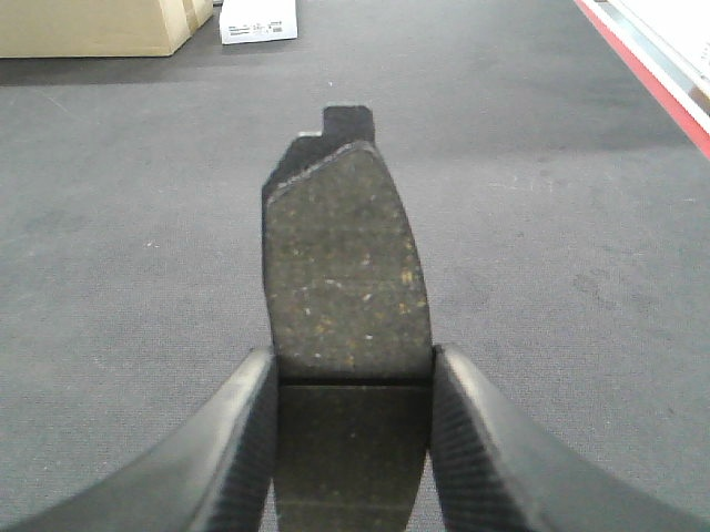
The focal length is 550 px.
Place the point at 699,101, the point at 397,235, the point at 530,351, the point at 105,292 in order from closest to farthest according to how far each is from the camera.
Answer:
the point at 397,235, the point at 530,351, the point at 105,292, the point at 699,101

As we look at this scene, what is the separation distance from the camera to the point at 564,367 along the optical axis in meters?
0.416

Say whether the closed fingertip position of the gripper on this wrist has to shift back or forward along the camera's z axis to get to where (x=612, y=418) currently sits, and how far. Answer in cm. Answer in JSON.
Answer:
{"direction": "forward", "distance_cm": 26.1}

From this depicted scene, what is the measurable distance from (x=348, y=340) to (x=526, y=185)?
0.533 m

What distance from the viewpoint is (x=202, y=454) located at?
0.079 meters

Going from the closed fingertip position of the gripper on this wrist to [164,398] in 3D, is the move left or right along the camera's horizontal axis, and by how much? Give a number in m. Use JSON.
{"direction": "left", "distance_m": 0.143}

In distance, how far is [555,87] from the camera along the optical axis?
79.5 cm

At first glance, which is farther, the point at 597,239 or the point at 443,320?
the point at 597,239

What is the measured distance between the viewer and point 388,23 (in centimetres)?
105.3

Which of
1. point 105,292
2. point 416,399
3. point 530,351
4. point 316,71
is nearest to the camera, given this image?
point 416,399

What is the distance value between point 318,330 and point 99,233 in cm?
53.6

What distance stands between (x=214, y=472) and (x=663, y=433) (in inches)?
15.15

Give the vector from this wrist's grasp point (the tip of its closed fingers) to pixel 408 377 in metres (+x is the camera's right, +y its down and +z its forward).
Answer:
(0.010, -0.007, -0.021)

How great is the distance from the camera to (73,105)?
84.0cm

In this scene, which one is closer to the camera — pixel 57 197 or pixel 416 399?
pixel 416 399

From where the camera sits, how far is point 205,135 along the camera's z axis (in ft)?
2.432

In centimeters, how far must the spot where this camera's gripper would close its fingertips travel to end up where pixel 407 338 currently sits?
1.6

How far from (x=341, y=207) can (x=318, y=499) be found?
0.065 m

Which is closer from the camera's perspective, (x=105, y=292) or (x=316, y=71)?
(x=105, y=292)

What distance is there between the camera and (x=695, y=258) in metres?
0.501

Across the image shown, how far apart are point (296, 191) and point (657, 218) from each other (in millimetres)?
537

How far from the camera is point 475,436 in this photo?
0.083 m

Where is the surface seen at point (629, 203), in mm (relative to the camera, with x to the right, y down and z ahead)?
(284, -46, 570)

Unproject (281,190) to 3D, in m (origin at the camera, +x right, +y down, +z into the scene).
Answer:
(-0.015, -0.012, 0.113)

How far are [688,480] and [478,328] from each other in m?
0.170

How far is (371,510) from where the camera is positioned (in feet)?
0.397

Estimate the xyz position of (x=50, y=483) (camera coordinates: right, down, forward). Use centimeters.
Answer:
(-20.3, 15.8, 36.7)
